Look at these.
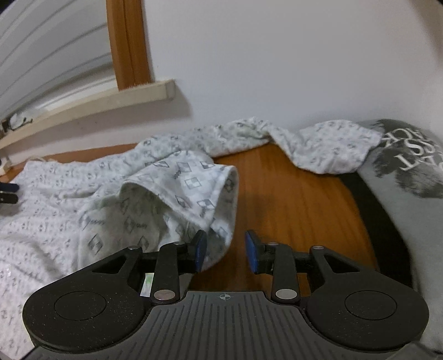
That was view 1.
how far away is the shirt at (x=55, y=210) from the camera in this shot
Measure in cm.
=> about 20.7 centimetres
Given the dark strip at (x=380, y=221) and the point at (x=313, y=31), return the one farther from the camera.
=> the point at (x=313, y=31)
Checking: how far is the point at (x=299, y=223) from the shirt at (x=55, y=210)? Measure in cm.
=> about 29.5 centimetres
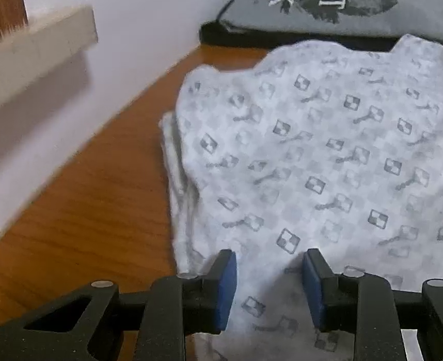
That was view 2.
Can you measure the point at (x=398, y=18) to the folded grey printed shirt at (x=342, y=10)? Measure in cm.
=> about 7.4 centimetres
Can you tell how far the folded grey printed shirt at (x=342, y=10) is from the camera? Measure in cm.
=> about 44.3 centimetres
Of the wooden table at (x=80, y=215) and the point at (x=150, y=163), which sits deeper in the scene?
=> the point at (x=150, y=163)
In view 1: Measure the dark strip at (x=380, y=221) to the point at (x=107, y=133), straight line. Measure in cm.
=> about 47.3 centimetres
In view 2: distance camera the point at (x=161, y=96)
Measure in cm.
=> about 36.4 centimetres
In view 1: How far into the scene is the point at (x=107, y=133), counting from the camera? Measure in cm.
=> about 37.5 centimetres
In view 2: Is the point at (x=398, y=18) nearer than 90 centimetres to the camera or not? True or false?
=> true
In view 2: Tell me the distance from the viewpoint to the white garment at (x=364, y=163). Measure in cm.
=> about 19.9 centimetres
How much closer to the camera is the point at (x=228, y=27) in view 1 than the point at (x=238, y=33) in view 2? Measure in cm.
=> 21.4 centimetres
